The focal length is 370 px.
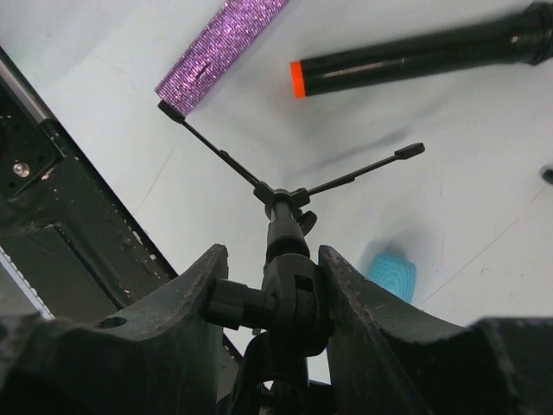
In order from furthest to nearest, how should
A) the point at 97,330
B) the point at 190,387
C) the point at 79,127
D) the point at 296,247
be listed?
the point at 79,127, the point at 296,247, the point at 190,387, the point at 97,330

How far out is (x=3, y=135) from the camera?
0.361m

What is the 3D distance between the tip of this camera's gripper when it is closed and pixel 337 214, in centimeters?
20.9

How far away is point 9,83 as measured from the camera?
0.366 meters

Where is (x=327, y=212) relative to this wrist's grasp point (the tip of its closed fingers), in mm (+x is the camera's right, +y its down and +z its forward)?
(49, -13, 201)

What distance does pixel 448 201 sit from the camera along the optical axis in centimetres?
34.3

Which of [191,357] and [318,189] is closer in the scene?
[191,357]

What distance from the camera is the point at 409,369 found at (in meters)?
0.050

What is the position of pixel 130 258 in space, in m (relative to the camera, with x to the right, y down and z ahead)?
(-0.142, 0.050, 0.362)

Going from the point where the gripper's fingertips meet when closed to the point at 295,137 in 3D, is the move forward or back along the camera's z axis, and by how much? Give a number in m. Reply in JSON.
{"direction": "forward", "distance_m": 0.202}

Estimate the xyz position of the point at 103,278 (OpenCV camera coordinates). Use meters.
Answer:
(-0.170, 0.070, 0.363)

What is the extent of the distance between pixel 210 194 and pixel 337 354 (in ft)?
0.902

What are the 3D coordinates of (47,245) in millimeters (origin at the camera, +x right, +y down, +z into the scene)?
(-227, 37, 365)

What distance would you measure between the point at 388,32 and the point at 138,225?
30.0 cm

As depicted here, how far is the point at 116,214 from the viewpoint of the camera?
0.363 metres

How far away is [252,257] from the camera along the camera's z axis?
0.356 meters

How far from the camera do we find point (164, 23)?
358 millimetres

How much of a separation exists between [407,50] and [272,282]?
26.6cm

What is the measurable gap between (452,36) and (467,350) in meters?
0.335

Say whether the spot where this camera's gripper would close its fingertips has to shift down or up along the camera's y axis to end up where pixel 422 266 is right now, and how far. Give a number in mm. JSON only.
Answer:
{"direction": "down", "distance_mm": 37}

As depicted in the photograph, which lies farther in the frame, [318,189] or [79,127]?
[79,127]

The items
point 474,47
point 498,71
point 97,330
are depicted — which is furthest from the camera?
point 498,71

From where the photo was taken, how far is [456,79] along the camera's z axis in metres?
0.340

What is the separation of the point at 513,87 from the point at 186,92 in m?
0.297

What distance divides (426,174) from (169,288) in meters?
0.301

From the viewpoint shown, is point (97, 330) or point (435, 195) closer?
point (97, 330)

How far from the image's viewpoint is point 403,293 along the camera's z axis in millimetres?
307
